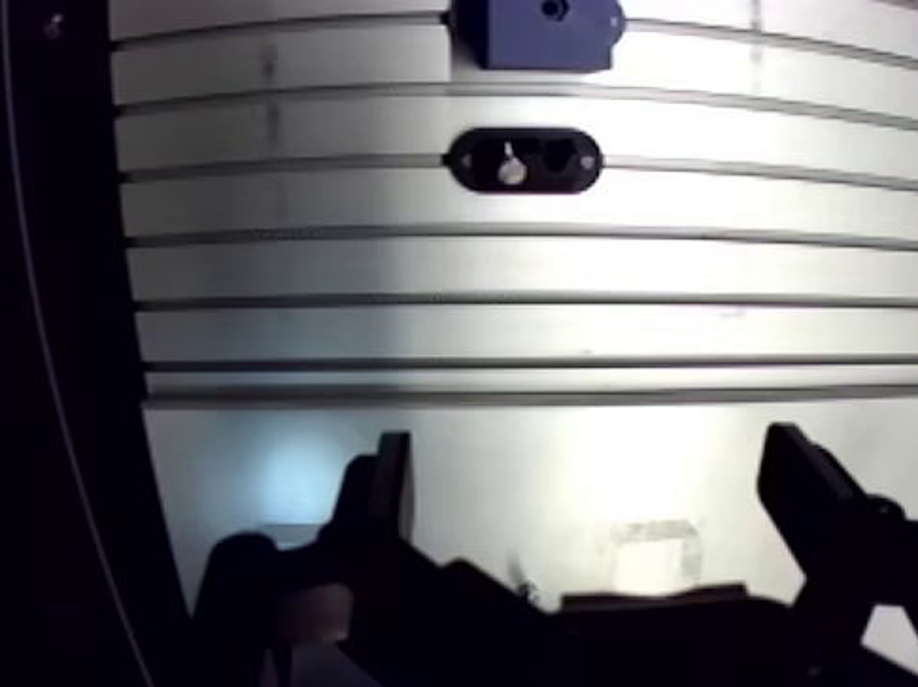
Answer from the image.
[INFO] the black oval holder at (526, 159) estimated length (mm): 109
